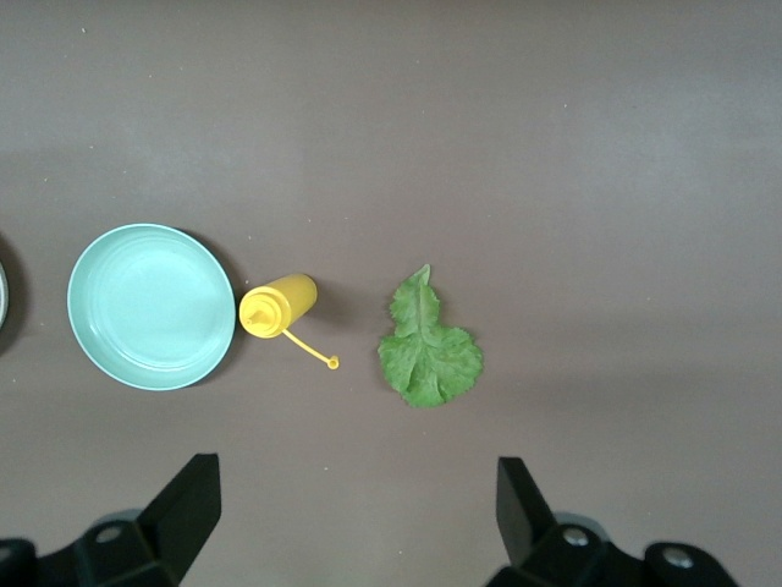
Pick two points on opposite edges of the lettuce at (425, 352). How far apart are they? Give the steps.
Physical span ≈ 14.3 cm
Opposite edges: (392, 298), (453, 398)
Span in pixels = √((453 - 392)² + (398 - 298)²) = 117 px
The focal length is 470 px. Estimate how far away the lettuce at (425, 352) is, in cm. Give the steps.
Distance = focal length × physical span / span in pixels = 470 × 14.3 / 117 = 57.4 cm
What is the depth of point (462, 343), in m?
0.557
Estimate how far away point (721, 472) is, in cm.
58.3
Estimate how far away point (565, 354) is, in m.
0.566
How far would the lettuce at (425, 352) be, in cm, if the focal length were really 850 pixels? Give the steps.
Distance = focal length × physical span / span in pixels = 850 × 14.3 / 117 = 103.9 cm
